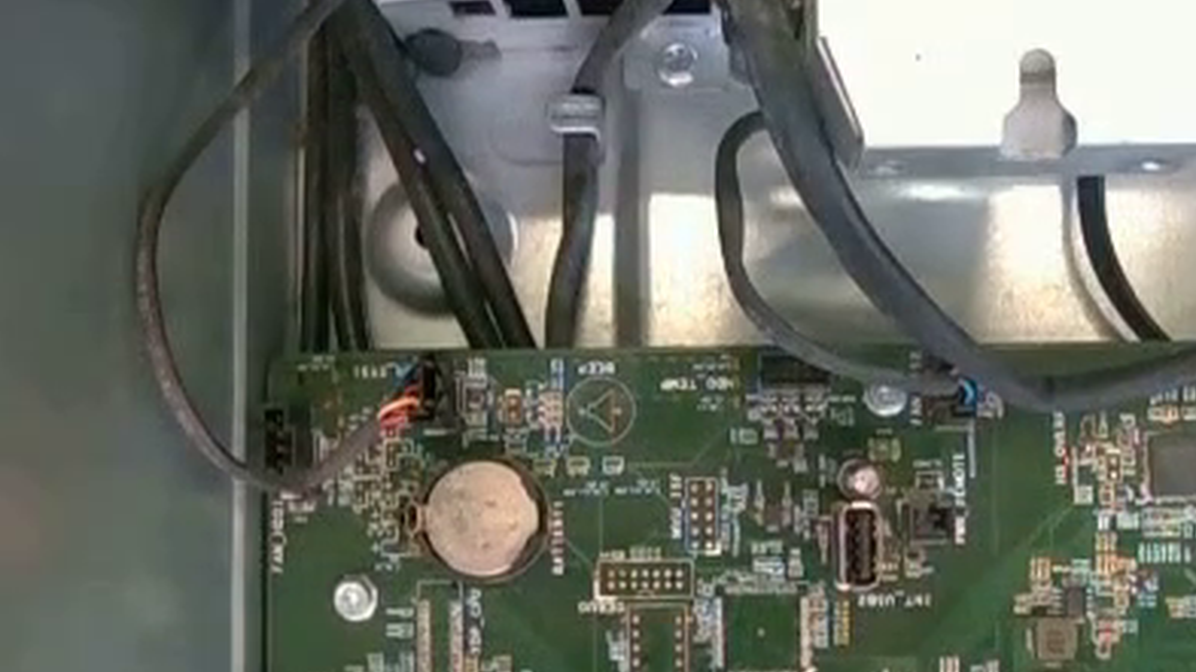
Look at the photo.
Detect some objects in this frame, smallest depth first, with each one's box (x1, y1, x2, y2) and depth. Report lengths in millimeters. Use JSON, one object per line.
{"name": "black cable", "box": [1074, 176, 1169, 341], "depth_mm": 218}
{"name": "silver metal bracket", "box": [548, 91, 606, 143], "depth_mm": 228}
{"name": "black cable", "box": [298, 30, 335, 353], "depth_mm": 230}
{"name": "black cable", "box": [320, 33, 371, 353], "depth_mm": 231}

